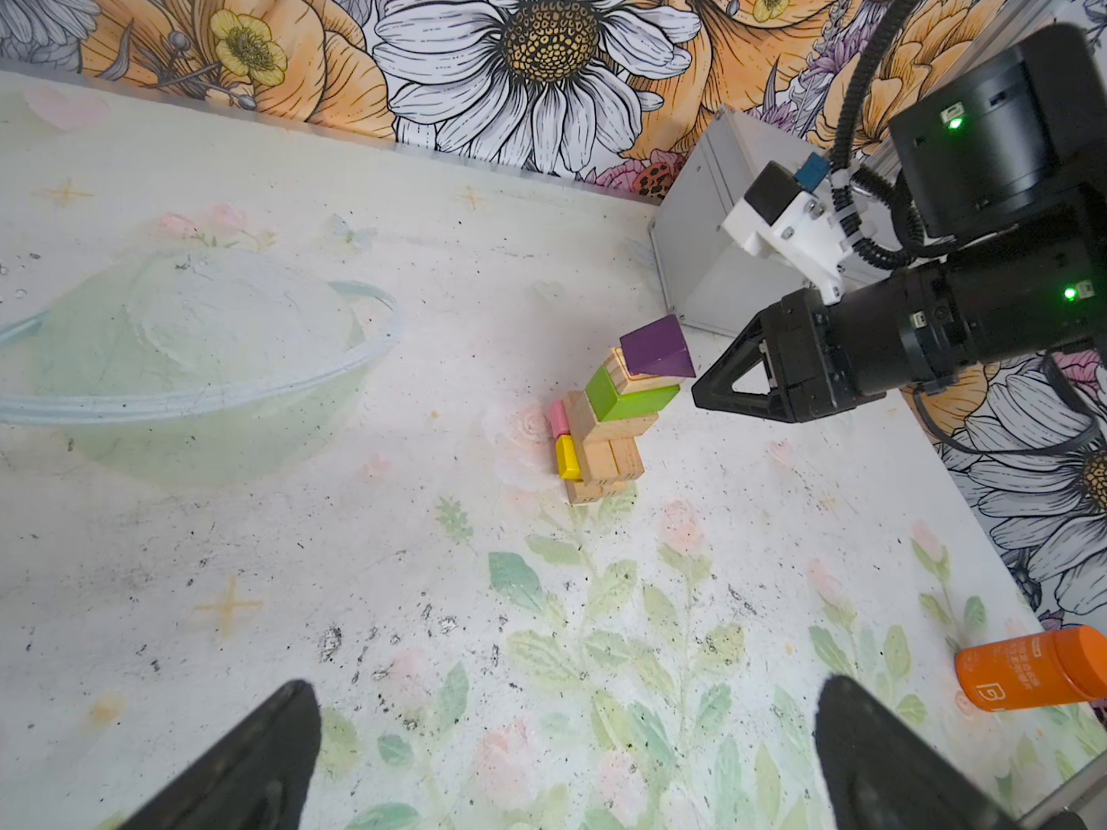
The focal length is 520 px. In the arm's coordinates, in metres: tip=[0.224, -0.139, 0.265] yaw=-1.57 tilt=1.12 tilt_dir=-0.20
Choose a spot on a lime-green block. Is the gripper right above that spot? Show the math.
Lime-green block: pixel (630, 405)
Going straight down, the gripper lands at: (391, 780)
Offset right in the picture ≈ 0.116 m
Offset up in the picture ≈ 0.208 m
Picture right, in the arm's axes = (cos(yaw), sin(yaw)) = (cos(-1.57), sin(-1.57)) = (0.001, -1.000)
Picture up, in the arm's axes = (-sin(yaw), cos(yaw)) = (1.000, 0.001)
Move = offset right × picture right + offset up × picture up = 0.116 × (0.001, -1.000) + 0.208 × (1.000, 0.001) = (0.208, -0.116) m
Goal = tip + move = (0.224, -0.139) + (0.208, -0.116) = (0.432, -0.255) m
Length of the move = √(0.208² + (-0.116)²) = 0.238 m
Lined up (within 0.02 m)? 0.238 ≥ 0.02, so no
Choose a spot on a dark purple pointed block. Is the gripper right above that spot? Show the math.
Dark purple pointed block: pixel (653, 348)
Going straight down, the gripper lands at: (391, 780)
Offset right in the picture ≈ 0.115 m
Offset up in the picture ≈ 0.225 m
Picture right, in the arm's axes = (cos(yaw), sin(yaw)) = (cos(-1.57), sin(-1.57)) = (0.001, -1.000)
Picture up, in the arm's axes = (-sin(yaw), cos(yaw)) = (1.000, 0.001)
Move = offset right × picture right + offset up × picture up = 0.115 × (0.001, -1.000) + 0.225 × (1.000, 0.001) = (0.225, -0.115) m
Goal = tip + move = (0.224, -0.139) + (0.225, -0.115) = (0.449, -0.254) m
Length of the move = √(0.225² + (-0.115)²) = 0.253 m
Lined up (within 0.02 m)? 0.253 ≥ 0.02, so no
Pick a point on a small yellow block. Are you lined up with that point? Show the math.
Small yellow block: pixel (567, 456)
Going straight down, the gripper lands at: (391, 780)
Offset right in the picture ≈ 0.094 m
Offset up in the picture ≈ 0.199 m
Picture right, in the arm's axes = (cos(yaw), sin(yaw)) = (cos(-1.57), sin(-1.57)) = (0.001, -1.000)
Picture up, in the arm's axes = (-sin(yaw), cos(yaw)) = (1.000, 0.001)
Move = offset right × picture right + offset up × picture up = 0.094 × (0.001, -1.000) + 0.199 × (1.000, 0.001) = (0.199, -0.094) m
Goal = tip + move = (0.224, -0.139) + (0.199, -0.094) = (0.423, -0.233) m
Length of the move = √(0.199² + (-0.094)²) = 0.220 m
Lined up (within 0.02 m)? 0.220 ≥ 0.02, so no
